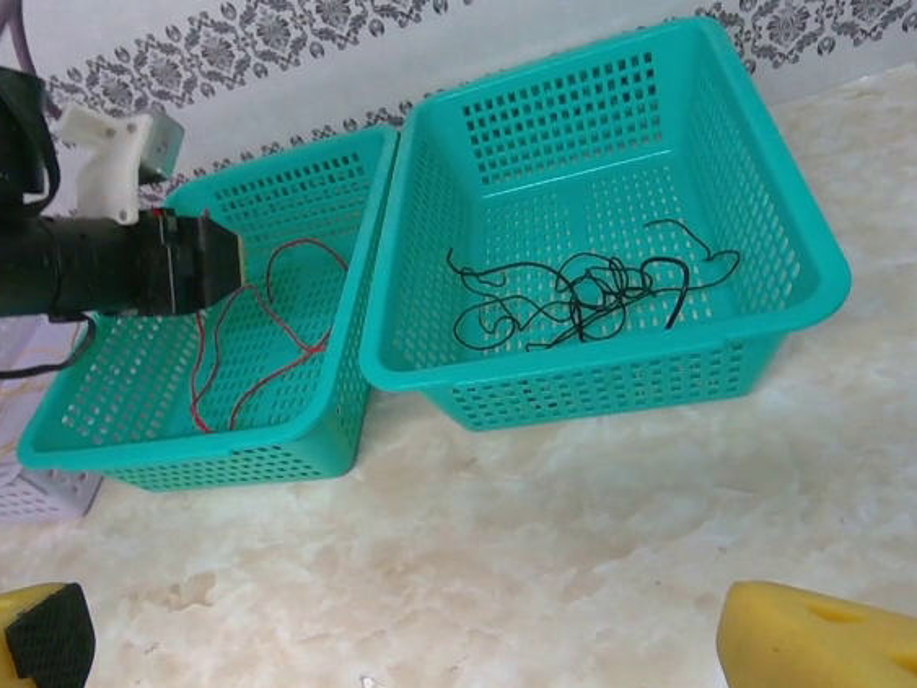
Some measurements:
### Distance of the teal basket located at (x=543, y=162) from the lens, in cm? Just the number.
59.7

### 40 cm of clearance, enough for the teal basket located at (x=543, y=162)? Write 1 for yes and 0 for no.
1

